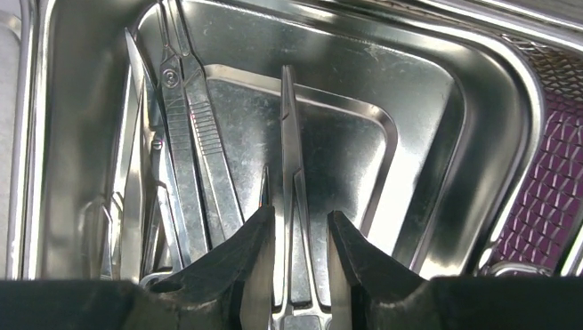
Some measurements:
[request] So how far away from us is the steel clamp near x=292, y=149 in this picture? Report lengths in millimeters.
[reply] 164mm
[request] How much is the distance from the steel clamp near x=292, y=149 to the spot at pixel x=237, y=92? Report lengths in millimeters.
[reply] 33mm
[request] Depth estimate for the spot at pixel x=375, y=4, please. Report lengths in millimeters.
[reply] 108mm
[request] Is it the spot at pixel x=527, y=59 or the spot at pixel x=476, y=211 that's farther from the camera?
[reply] the spot at pixel x=476, y=211
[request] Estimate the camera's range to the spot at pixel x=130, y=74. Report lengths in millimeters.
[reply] 162mm
